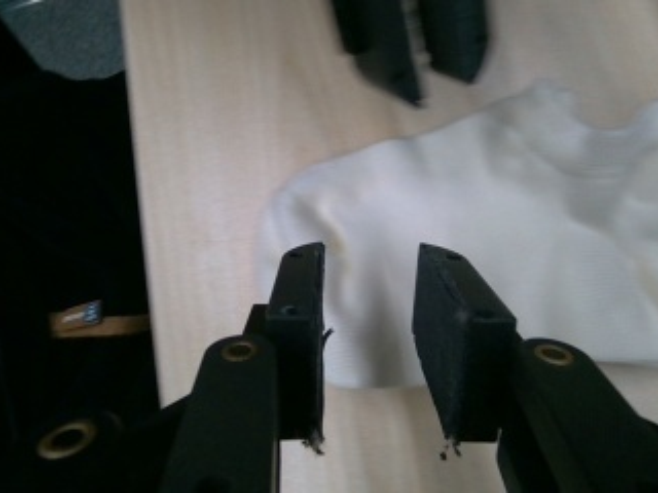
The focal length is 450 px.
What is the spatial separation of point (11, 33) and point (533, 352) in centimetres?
51.9

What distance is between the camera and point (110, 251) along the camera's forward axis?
10.57 inches

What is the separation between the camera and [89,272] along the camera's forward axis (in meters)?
0.264

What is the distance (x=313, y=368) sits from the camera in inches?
2.92

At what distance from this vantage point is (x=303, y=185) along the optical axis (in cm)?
16.8

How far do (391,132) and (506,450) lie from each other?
123mm

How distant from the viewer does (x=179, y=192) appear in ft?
0.579

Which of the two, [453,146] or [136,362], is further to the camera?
[136,362]

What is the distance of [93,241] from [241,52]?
155 millimetres

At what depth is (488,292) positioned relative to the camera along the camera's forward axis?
0.079 meters

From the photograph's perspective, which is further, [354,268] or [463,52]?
[354,268]

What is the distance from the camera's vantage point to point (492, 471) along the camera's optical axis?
0.138 meters

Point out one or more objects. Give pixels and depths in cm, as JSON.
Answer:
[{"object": "sock", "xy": [550, 268], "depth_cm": 14.9}]

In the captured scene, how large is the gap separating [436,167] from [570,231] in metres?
0.050

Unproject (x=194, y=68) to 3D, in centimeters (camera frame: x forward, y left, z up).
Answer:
(18.9, 5.7, 7.6)

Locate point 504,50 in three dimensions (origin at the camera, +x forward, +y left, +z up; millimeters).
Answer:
(169, -67, 75)

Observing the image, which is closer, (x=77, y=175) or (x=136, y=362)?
(x=136, y=362)

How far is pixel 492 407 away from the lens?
0.074m
